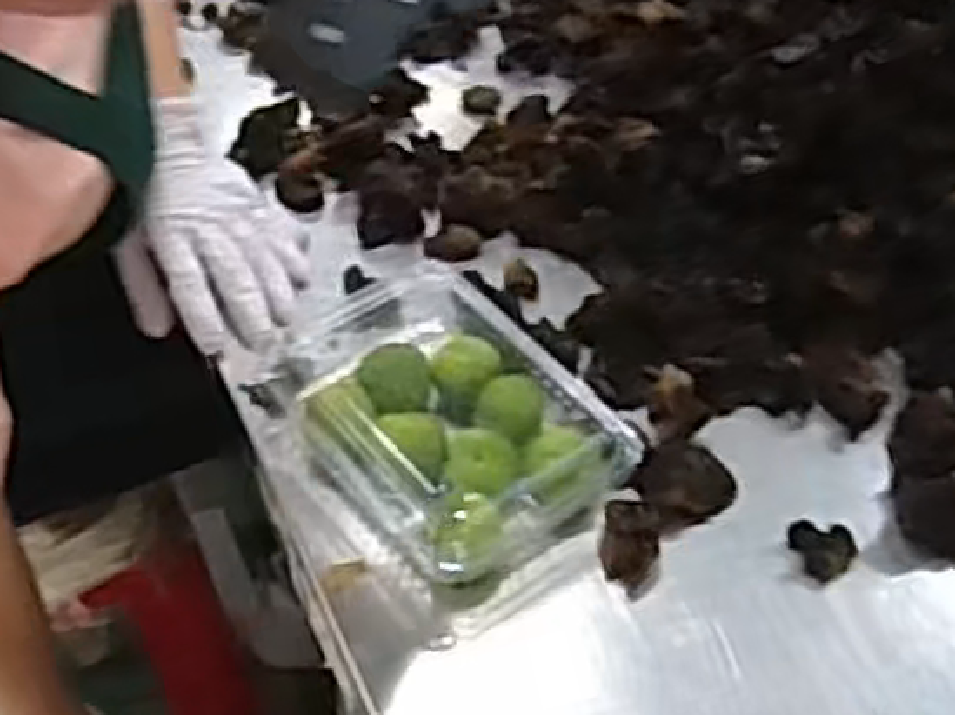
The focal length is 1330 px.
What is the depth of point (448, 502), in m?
0.676
